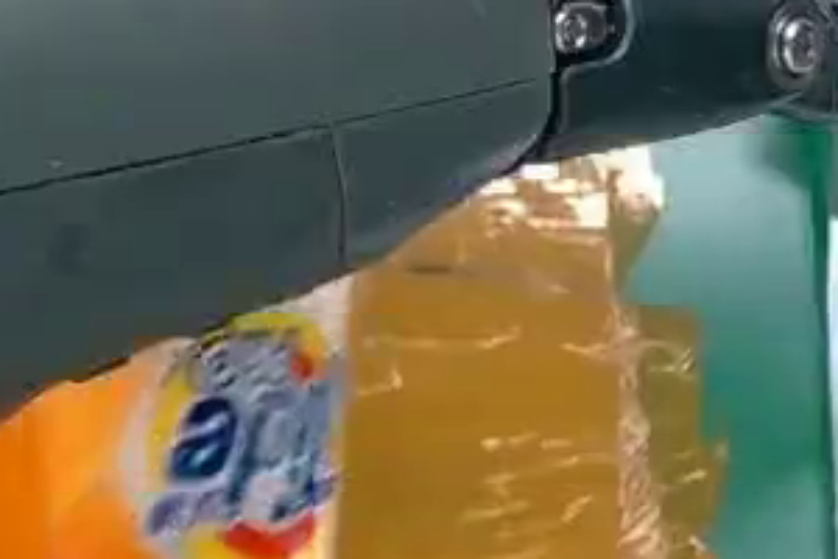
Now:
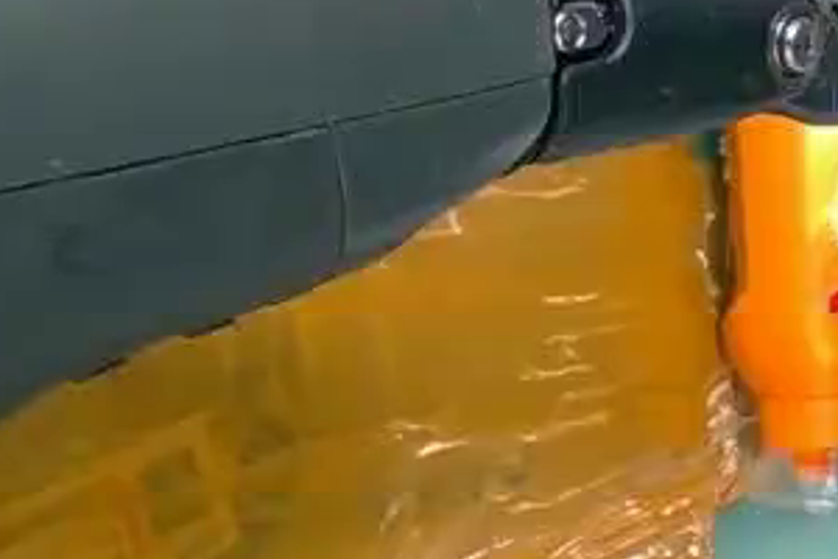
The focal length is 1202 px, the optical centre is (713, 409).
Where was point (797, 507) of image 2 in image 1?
out of view
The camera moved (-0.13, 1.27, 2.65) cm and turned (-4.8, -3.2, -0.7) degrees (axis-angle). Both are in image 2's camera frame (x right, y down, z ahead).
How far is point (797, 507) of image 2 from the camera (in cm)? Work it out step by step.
Match in image 1: out of view, so can't triangulate
Estimated depth ~ 63.8 cm
